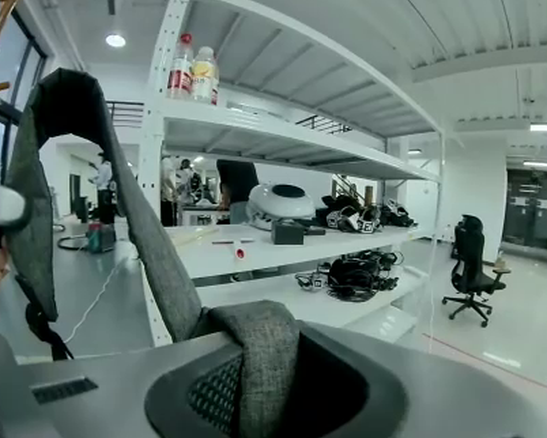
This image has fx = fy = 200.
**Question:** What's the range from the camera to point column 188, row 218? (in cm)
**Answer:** Point column 188, row 218 sits about 213.2 cm away.

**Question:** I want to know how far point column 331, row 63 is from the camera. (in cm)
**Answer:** Maybe 79.9 cm.

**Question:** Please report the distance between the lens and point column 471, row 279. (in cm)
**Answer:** Close to 154.8 cm.

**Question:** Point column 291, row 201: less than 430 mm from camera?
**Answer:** No.

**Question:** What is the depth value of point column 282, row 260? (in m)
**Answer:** About 0.674 m.

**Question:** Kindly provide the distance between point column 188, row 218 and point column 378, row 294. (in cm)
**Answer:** Estimated: 191.3 cm.

